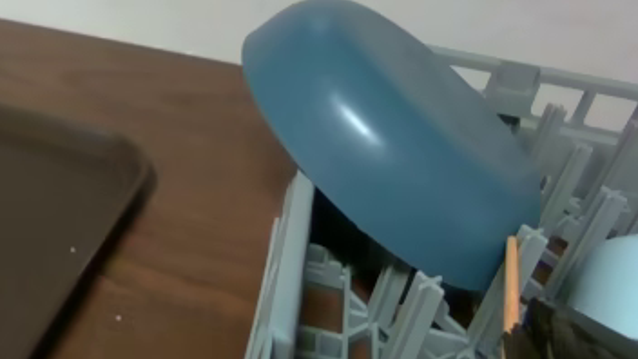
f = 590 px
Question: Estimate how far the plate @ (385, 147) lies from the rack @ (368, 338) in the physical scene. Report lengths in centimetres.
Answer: approx 11.3 centimetres

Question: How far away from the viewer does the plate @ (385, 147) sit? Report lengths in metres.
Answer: It's about 0.276 metres away.

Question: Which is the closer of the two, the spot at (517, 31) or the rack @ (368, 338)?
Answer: Closer: the rack @ (368, 338)

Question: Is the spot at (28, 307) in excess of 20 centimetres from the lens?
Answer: Yes

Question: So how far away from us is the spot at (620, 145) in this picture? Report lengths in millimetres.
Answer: Estimated at 488 millimetres.

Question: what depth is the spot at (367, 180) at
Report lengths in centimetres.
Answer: I'd say 27.4 centimetres.

